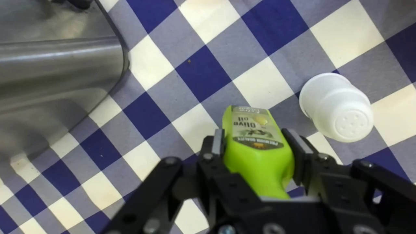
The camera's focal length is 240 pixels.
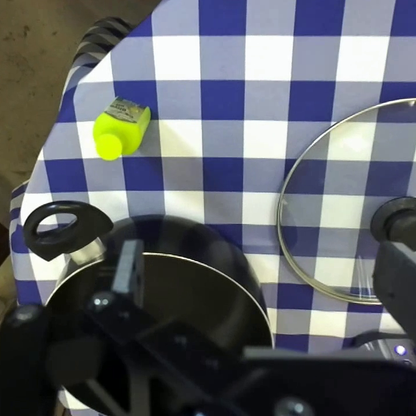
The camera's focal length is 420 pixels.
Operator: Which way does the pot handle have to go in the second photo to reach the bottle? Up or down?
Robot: Up.
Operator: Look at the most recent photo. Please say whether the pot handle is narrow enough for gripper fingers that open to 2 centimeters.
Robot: Nope.
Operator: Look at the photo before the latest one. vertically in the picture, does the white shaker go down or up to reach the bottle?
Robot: Down.
